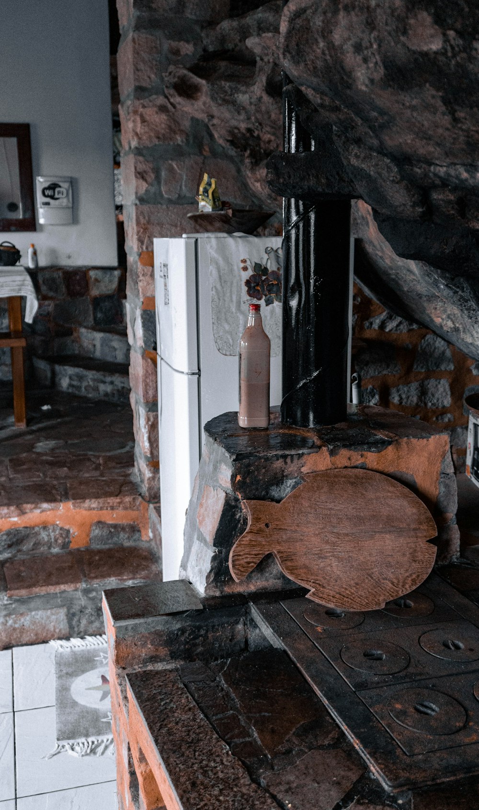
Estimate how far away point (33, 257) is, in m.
6.082
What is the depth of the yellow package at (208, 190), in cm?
293.4
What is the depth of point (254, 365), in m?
1.982
